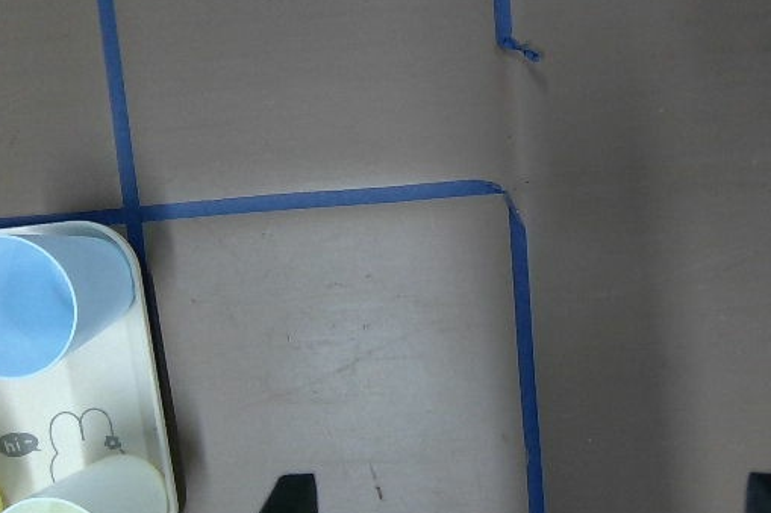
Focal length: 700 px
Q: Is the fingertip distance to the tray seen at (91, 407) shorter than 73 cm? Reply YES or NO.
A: YES.
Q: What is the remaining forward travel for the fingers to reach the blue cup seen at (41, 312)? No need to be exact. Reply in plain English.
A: Looks like 27 cm.
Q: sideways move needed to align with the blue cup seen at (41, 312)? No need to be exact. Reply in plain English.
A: That's 28 cm to the left.
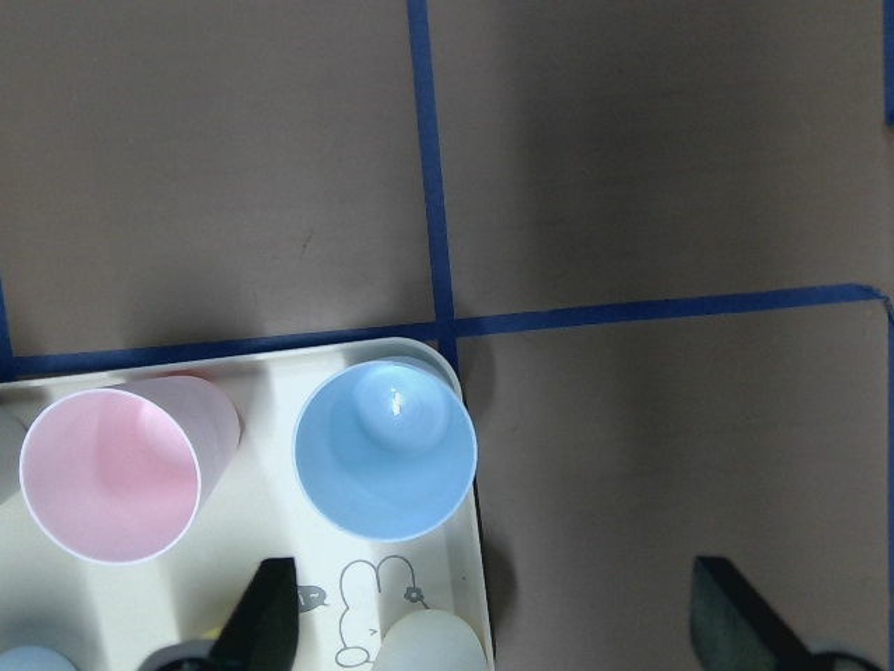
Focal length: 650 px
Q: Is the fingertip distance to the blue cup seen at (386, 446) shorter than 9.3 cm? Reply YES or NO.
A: NO.
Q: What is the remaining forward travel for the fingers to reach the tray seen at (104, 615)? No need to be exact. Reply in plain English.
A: Looks like 18 cm.
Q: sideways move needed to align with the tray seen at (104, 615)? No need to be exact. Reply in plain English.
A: That's 20 cm to the left.
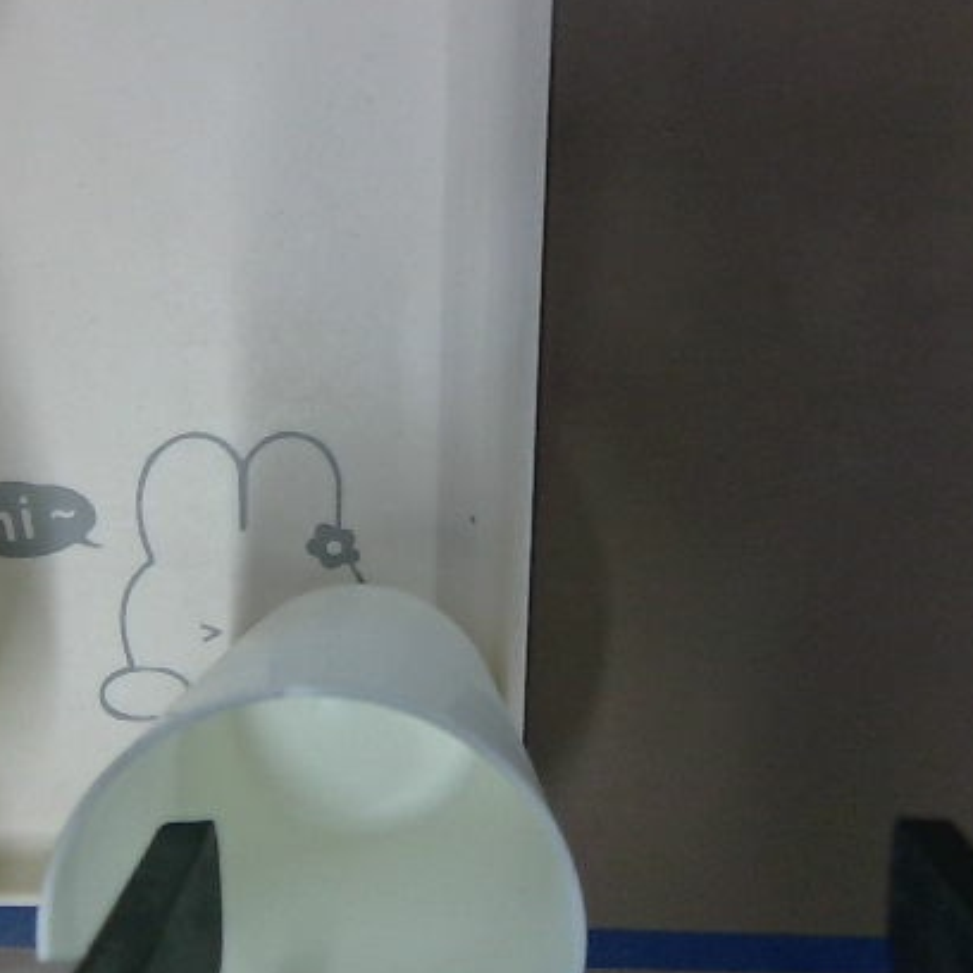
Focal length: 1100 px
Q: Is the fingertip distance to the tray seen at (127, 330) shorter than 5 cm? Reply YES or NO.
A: NO.
